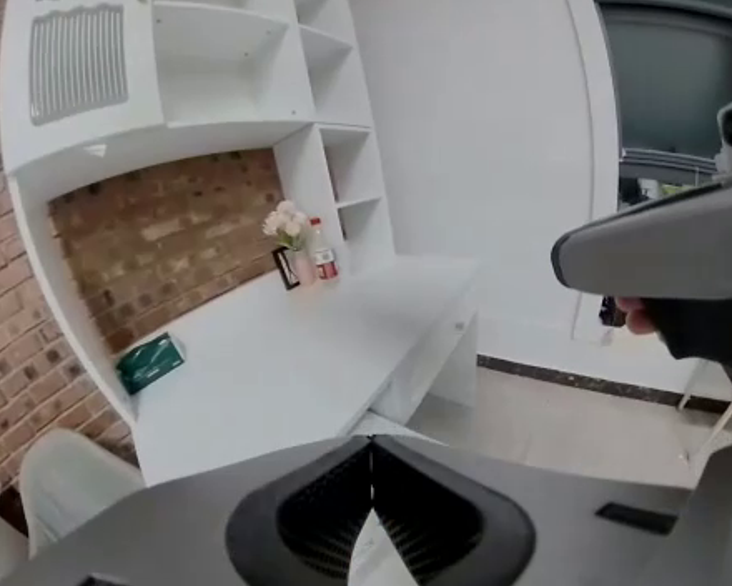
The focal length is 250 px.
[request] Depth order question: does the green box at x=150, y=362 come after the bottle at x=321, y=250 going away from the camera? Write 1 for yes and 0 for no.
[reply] 0
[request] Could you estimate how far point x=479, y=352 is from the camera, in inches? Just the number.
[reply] 51.4
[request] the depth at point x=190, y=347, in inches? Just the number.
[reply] 24.3
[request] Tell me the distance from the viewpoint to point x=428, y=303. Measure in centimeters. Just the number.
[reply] 60.2
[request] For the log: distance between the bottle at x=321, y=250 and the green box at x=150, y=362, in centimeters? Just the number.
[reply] 56.5
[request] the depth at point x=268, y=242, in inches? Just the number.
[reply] 36.1
